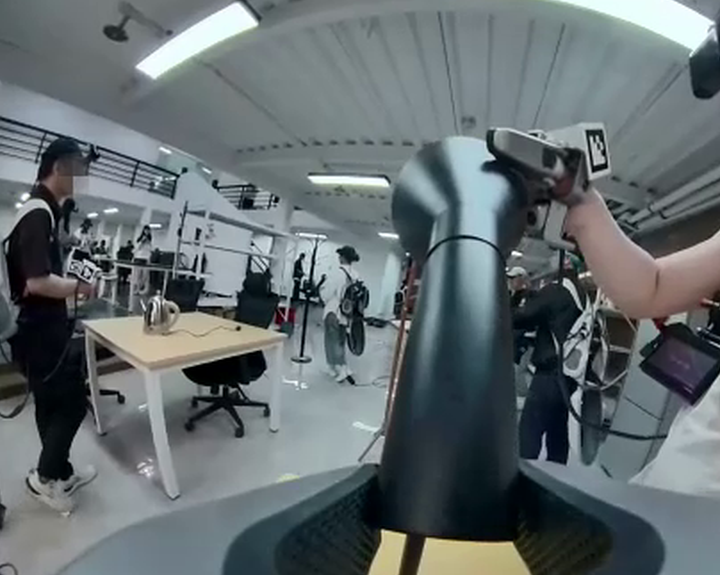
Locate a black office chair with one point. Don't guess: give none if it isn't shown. (227, 383)
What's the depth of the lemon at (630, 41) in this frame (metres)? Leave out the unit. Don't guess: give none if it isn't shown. none
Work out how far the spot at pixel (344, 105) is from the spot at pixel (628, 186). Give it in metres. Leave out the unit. 3.12
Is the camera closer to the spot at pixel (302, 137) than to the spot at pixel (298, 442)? No.
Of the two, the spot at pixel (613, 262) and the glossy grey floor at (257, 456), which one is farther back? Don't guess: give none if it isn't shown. glossy grey floor at (257, 456)
